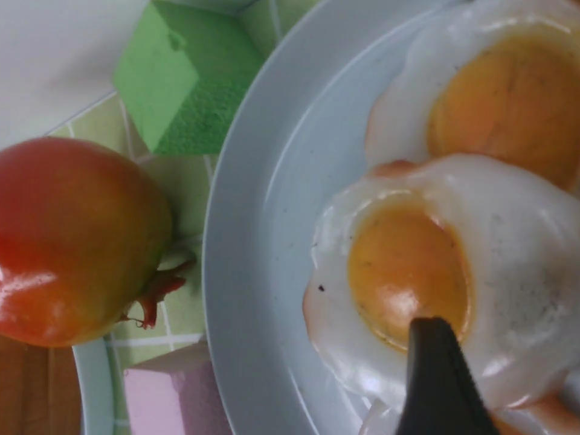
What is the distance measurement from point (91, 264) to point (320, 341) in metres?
0.087

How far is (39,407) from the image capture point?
0.275 metres

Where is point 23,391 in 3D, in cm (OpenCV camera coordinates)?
(-12.7, 8.3, 26.6)

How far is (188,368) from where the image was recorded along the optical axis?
0.192 metres

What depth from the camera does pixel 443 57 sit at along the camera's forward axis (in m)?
0.139

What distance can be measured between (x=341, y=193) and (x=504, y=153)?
40mm

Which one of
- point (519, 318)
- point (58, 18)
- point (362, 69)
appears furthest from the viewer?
point (58, 18)

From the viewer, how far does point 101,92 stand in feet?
0.856

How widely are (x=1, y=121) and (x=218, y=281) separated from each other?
0.159 m

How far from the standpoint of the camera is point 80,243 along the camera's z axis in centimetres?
18.4

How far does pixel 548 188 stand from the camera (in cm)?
10.6

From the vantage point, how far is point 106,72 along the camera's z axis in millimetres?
235

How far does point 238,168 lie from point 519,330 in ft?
0.349

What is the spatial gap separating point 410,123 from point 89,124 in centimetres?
19.7

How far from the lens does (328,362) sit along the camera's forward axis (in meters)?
0.143

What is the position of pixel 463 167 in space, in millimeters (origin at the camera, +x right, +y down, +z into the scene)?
(37, -11, 115)

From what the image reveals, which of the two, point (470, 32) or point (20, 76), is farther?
point (20, 76)

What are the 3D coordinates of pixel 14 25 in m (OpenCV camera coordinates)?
(-0.087, -0.061, 0.178)

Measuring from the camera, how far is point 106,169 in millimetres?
199

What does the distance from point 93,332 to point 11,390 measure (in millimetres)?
94

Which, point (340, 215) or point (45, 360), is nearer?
point (340, 215)

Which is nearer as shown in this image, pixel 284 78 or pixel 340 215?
pixel 340 215

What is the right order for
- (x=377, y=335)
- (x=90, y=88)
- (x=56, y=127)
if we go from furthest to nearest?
(x=56, y=127) > (x=90, y=88) > (x=377, y=335)
